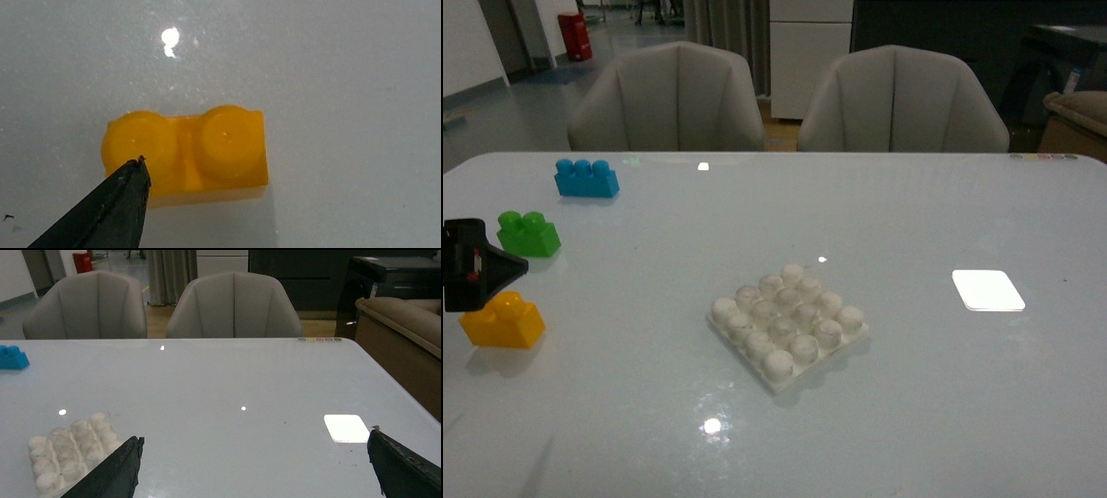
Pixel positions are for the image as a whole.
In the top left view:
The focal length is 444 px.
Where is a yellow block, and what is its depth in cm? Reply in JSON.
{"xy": [186, 153], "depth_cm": 16.8}
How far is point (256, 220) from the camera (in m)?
0.205
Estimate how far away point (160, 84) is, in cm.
22.9
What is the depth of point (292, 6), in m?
0.258
